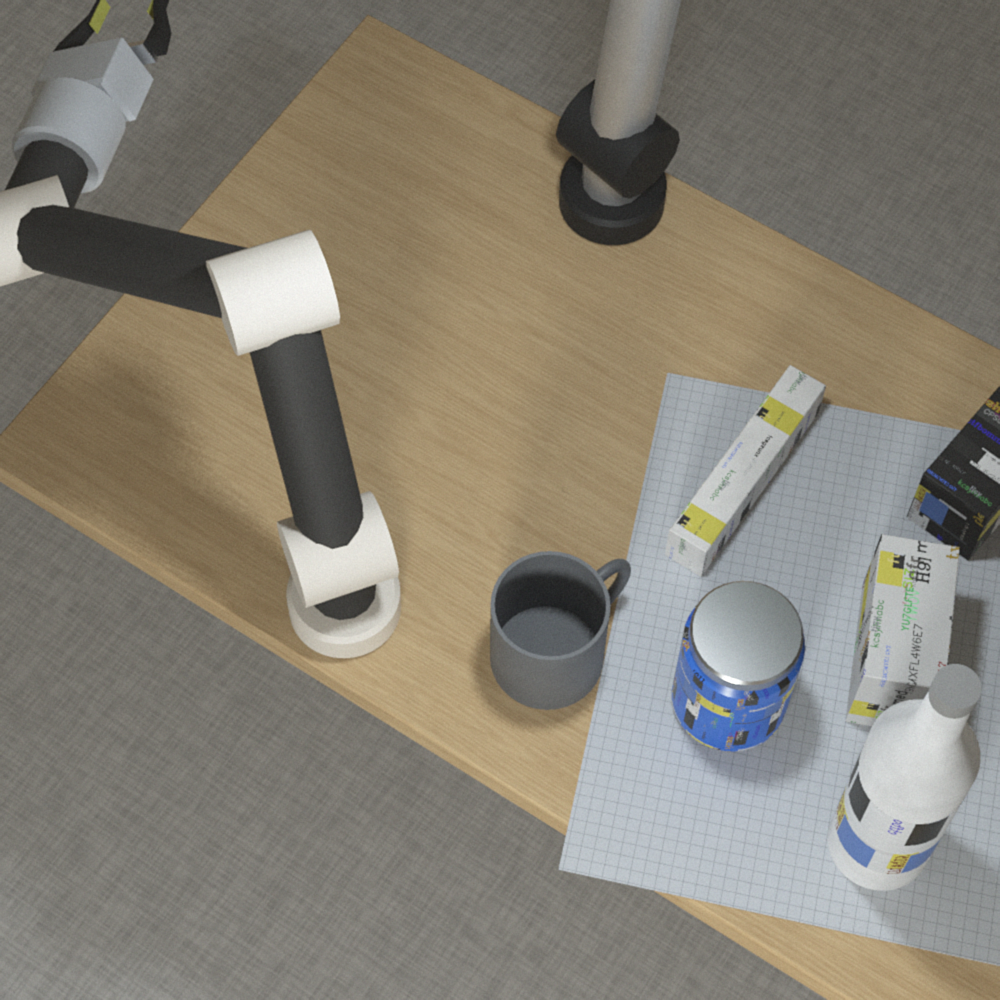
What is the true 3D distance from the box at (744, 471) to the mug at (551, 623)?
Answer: 0.2 meters.
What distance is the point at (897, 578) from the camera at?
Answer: 1.6 meters.
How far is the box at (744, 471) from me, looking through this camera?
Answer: 1.7 meters.
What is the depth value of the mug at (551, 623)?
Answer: 1.7 meters.
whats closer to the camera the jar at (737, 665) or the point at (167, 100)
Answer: The jar at (737, 665).
